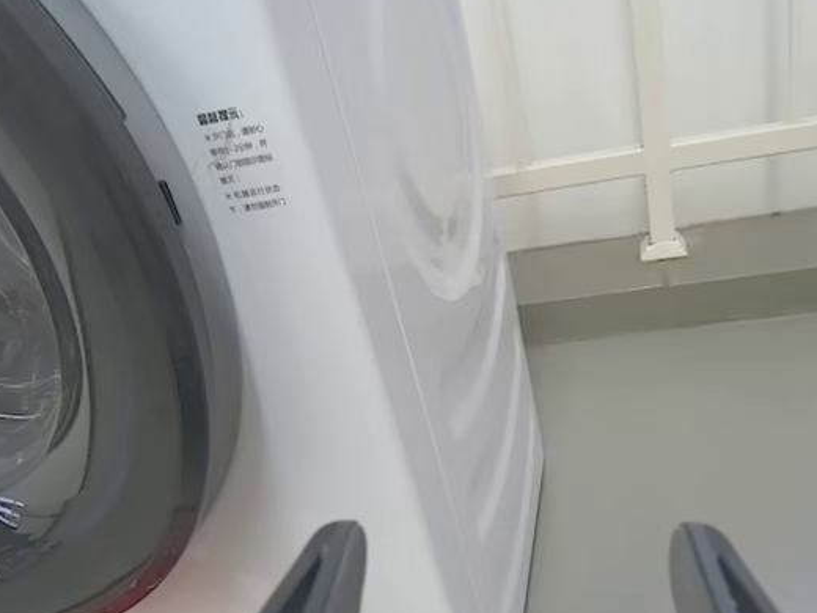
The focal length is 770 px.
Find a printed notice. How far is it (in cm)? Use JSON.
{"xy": [231, 135], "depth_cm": 33.4}
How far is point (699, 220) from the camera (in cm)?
119.3
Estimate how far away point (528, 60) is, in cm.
102.9
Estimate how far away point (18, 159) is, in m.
0.327
